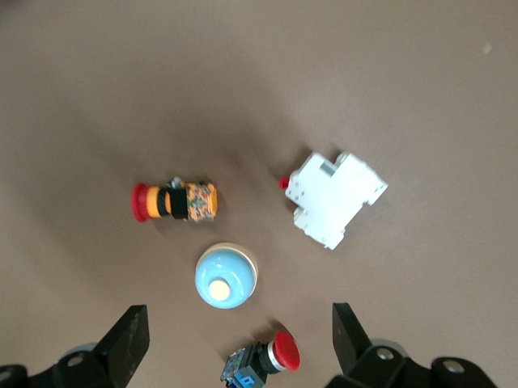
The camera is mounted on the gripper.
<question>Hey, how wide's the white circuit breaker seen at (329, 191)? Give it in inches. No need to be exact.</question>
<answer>The breadth of the white circuit breaker seen at (329, 191) is about 3 inches.</answer>
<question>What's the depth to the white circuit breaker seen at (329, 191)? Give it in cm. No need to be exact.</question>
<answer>The camera sees the white circuit breaker seen at (329, 191) at a depth of 27 centimetres.</answer>
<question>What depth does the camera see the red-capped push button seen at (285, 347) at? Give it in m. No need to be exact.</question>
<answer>From where the picture was taken, the red-capped push button seen at (285, 347) is about 0.31 metres away.</answer>
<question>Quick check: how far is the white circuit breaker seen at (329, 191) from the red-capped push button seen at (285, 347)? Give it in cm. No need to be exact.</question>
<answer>The distance of the white circuit breaker seen at (329, 191) from the red-capped push button seen at (285, 347) is about 16 centimetres.</answer>
